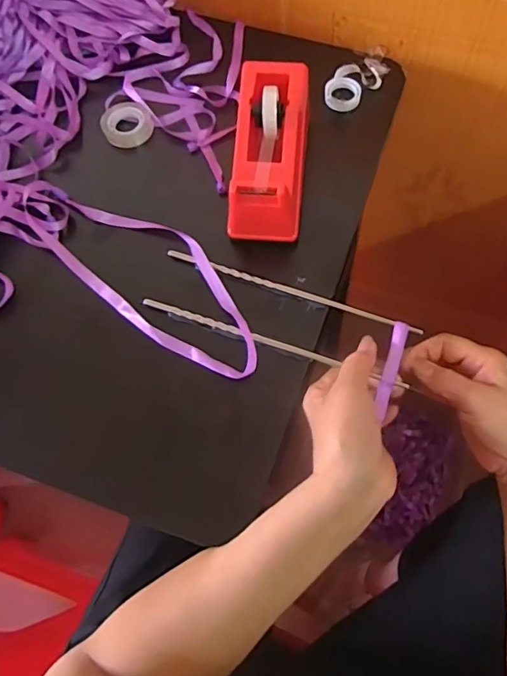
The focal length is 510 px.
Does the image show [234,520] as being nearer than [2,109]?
Yes

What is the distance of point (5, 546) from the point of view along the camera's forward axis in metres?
1.12

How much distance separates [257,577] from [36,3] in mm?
585

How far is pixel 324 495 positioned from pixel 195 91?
41.2 cm

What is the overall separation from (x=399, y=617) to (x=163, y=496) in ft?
1.11

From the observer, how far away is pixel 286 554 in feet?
1.15

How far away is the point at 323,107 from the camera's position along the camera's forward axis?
0.50m

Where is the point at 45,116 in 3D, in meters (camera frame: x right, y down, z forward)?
(-0.204, -0.223, 0.515)

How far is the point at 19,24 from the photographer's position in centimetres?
53.0

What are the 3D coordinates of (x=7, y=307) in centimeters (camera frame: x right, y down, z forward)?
(-21.2, -2.9, 47.3)

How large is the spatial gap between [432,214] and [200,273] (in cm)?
50.4

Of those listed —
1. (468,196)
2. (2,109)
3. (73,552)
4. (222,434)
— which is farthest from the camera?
(73,552)

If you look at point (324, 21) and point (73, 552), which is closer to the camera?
point (324, 21)

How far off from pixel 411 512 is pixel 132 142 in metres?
0.82

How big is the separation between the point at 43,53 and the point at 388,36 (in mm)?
369

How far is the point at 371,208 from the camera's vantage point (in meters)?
0.80

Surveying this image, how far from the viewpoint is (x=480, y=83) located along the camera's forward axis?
53.8cm

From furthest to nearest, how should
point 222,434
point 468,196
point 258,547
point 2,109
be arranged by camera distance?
point 468,196 → point 2,109 → point 222,434 → point 258,547

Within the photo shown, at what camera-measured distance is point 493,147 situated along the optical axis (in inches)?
24.53

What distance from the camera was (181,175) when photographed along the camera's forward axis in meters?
0.53

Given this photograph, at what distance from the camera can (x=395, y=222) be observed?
32.15 inches

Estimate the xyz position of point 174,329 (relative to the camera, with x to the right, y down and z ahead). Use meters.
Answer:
(-0.062, -0.009, 0.430)

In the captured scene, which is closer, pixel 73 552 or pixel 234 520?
pixel 234 520
